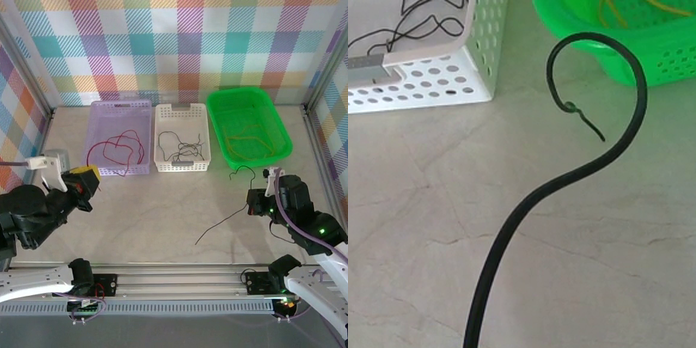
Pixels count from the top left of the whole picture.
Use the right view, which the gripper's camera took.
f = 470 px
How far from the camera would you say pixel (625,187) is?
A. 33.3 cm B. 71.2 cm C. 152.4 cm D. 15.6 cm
A
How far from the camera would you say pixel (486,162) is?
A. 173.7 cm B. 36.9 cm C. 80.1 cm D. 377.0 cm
B
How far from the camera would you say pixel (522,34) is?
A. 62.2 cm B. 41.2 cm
B
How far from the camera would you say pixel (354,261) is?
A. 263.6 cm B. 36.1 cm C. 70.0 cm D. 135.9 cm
B
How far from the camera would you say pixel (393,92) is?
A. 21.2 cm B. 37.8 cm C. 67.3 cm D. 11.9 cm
B
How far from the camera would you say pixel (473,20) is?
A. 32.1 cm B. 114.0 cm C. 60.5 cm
A
